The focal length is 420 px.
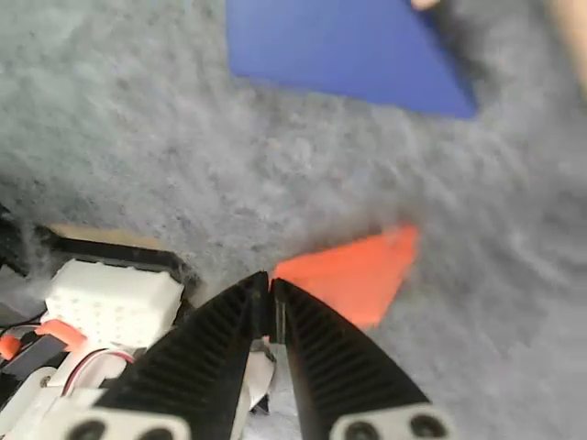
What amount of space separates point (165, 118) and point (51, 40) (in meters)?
0.032

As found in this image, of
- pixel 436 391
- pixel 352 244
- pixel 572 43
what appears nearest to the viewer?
pixel 572 43

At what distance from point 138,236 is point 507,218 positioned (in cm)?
11.8

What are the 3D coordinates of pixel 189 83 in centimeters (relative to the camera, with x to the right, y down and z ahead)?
(-2.4, -3.2, 10.1)

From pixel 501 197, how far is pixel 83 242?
0.485ft

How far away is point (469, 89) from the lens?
0.268ft

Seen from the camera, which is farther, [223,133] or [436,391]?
[436,391]

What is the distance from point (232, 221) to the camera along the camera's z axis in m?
0.129

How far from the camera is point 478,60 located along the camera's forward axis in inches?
3.08

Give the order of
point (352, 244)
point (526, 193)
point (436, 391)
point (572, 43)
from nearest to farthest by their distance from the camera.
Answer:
point (572, 43) < point (526, 193) < point (352, 244) < point (436, 391)

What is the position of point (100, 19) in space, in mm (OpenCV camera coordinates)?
(-43, -45, 96)

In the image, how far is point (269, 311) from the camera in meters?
0.119

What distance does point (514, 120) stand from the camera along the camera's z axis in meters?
0.084

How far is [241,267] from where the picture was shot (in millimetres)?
145

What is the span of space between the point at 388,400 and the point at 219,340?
0.040 meters

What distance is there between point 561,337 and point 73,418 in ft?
0.417

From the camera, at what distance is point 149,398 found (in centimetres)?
8.0

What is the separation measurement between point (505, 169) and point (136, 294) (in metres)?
0.133

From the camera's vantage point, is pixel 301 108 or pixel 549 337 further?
pixel 549 337

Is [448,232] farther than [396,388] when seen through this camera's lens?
Yes

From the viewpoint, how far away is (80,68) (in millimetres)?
107

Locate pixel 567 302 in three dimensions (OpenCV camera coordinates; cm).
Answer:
(7.4, 2.3, 11.2)

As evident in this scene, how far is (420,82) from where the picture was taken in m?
0.078
